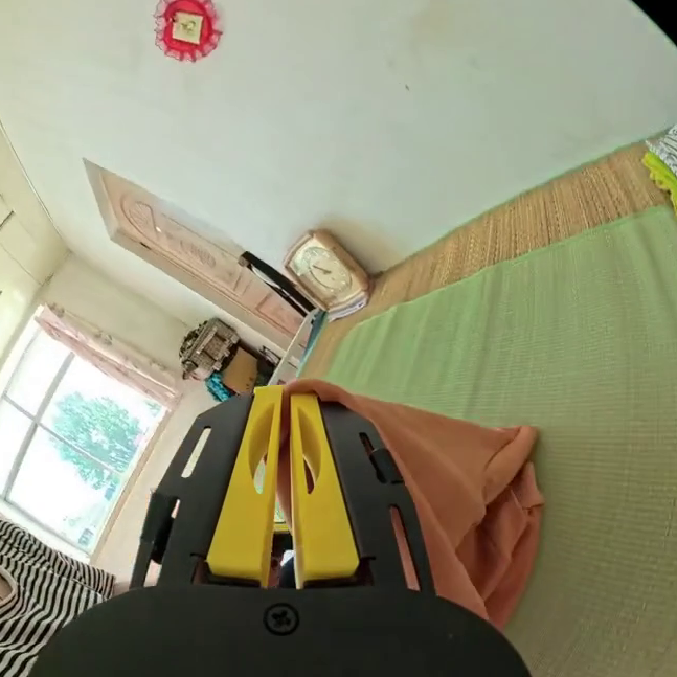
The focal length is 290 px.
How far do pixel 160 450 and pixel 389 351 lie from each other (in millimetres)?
3148

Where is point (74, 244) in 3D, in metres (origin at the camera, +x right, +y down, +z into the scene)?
(-2.921, -1.263, 2.447)

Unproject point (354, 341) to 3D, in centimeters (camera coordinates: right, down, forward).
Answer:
(6.0, 1.0, 115.0)

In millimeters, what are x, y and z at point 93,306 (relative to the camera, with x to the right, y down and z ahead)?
(-2851, -523, 2718)

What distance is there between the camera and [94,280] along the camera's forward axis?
277.3 centimetres

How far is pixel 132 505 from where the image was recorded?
2431 mm

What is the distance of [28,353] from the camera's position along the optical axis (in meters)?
2.314

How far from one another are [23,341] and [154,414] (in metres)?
2.051

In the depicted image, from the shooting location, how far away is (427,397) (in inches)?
24.72

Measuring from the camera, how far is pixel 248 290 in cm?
218.0

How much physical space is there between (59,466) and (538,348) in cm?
431.3

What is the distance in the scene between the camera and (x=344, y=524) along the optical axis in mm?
62

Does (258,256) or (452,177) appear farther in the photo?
(258,256)

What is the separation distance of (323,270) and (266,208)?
0.394 m

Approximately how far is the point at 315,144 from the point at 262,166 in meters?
0.278

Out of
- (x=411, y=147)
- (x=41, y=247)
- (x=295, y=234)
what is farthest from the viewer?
(x=41, y=247)

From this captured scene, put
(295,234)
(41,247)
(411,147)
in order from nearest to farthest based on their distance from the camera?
(411,147) < (295,234) < (41,247)

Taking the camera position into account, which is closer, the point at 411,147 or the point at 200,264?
the point at 411,147

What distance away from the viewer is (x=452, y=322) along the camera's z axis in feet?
2.310

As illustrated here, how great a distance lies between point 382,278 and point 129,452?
3.390 m

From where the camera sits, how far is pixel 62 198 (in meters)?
1.708

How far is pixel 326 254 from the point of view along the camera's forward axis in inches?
50.26
